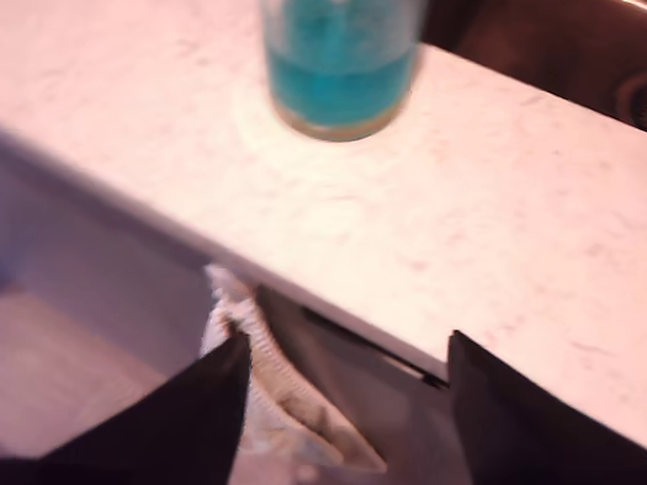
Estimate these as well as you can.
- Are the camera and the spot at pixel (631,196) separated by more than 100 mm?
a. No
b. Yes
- b. Yes
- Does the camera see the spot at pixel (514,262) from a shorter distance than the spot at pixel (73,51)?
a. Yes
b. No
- a. Yes
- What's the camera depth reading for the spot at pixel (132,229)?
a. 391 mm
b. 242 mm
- b. 242 mm
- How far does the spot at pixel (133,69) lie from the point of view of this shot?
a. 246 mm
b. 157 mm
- a. 246 mm
